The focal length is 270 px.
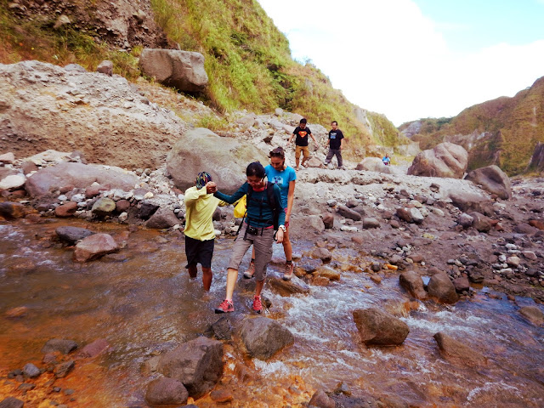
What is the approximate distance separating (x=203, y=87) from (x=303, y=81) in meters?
11.0

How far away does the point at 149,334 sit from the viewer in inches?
125

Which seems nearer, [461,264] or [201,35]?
[461,264]

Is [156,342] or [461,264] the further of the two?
[461,264]

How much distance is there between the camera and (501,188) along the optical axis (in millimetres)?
13805

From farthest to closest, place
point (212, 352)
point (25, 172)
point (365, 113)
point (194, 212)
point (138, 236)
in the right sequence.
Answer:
1. point (365, 113)
2. point (25, 172)
3. point (138, 236)
4. point (194, 212)
5. point (212, 352)

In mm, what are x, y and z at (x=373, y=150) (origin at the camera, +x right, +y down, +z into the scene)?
(8939, -4750, 23828)

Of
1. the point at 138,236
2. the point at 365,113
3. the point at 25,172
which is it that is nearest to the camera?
the point at 138,236

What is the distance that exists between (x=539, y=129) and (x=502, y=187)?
3510 cm

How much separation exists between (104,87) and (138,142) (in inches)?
86.1

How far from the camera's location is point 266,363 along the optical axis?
291 centimetres

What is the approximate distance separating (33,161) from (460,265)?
10815 millimetres

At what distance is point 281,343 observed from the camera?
3.14 m

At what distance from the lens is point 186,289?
4.21 m

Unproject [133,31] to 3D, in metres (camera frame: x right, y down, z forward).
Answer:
(-5.99, -7.46, 11.73)

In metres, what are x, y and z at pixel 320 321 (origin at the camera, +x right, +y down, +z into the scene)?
(0.69, 1.66, 3.81)

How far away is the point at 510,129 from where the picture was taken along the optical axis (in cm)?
4031

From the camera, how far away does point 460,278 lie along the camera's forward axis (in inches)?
205

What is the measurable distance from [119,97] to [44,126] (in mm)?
2310

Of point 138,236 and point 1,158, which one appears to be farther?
point 1,158

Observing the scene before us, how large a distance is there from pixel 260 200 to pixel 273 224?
0.38 m

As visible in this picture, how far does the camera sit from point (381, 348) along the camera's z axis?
3.40 meters

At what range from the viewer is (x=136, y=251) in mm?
5219
